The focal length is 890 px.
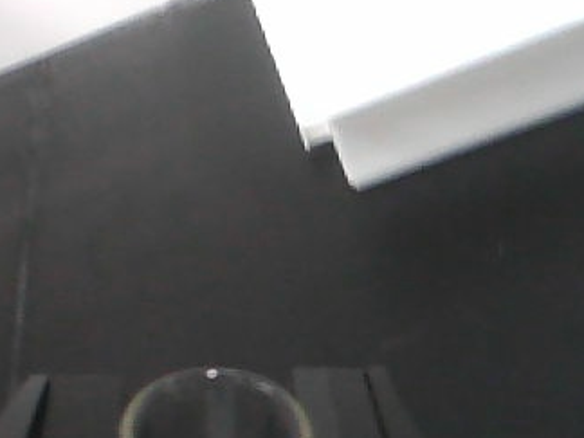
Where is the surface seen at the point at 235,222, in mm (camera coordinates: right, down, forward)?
(-26, 2, 390)

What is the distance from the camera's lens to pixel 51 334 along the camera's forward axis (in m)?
0.371

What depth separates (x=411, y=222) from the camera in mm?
356

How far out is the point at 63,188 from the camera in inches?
18.06

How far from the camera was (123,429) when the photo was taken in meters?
0.096

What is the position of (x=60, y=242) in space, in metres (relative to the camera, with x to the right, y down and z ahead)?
(-0.112, 0.012, 0.421)

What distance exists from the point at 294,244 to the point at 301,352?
59 mm

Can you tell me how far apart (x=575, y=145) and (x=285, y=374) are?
5.78 inches

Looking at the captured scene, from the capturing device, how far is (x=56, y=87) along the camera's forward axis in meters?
0.551

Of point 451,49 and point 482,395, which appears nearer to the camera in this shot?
point 482,395

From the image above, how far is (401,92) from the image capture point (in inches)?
13.05

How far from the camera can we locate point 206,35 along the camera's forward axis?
538mm

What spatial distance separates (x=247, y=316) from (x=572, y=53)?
16.1 cm

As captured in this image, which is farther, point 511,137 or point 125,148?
point 125,148

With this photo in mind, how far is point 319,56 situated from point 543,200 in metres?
0.099

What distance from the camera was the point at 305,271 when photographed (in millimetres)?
353

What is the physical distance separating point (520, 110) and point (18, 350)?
0.231 metres

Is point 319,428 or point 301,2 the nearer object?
point 319,428

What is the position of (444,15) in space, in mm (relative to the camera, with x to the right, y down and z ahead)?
(55, -75, 333)

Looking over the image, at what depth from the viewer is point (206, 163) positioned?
43.4cm

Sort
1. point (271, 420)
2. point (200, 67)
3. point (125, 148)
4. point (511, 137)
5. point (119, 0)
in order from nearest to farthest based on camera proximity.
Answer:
1. point (271, 420)
2. point (511, 137)
3. point (125, 148)
4. point (200, 67)
5. point (119, 0)

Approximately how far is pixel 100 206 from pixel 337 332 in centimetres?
16.4

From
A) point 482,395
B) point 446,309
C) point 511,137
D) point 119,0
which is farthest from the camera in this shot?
point 119,0
